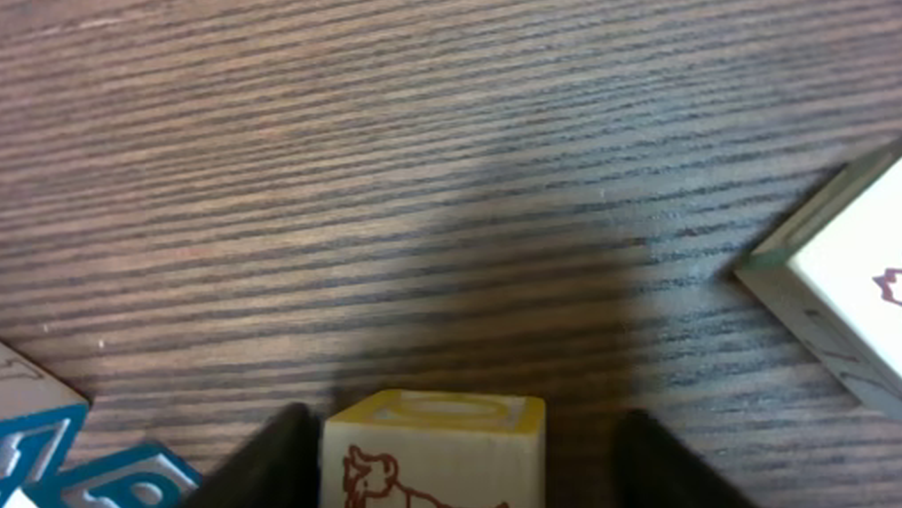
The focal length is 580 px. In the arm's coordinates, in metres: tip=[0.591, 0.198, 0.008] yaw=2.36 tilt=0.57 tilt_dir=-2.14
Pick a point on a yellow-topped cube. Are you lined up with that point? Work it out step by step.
Yellow-topped cube: at (434, 455)
Going straight down, the gripper lands at: (480, 436)
Gap right in the image ≈ -0.004 m
Gap up in the image ≈ 0.001 m
Image right, in the arm's axes = (cos(yaw), sin(yaw)) = (cos(2.36), sin(2.36)) = (-0.710, 0.704)
Image up, in the arm's axes = (-sin(yaw), cos(yaw)) = (-0.704, -0.710)
Move = gap right × image right + gap up × image up = -0.004 × (-0.710, 0.704) + 0.001 × (-0.704, -0.710) = (0.002, -0.004) m
New position = tip + move = (0.591, 0.198) + (0.002, -0.004) = (0.593, 0.194) m
Length of the move = √(0.002² + (-0.004)²) = 0.004 m
Lined up (within 0.02 m)? 0.004 < 0.02, so yes
